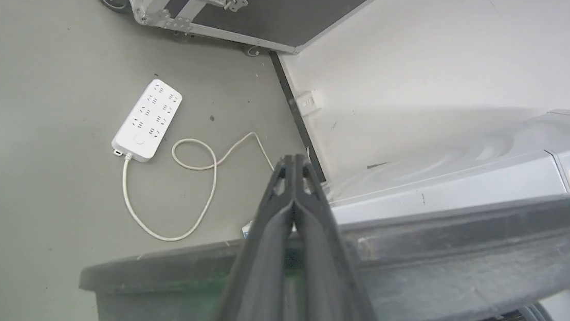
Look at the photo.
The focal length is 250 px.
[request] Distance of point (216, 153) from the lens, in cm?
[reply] 83.8 cm.
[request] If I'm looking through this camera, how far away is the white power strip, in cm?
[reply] 68.1 cm.
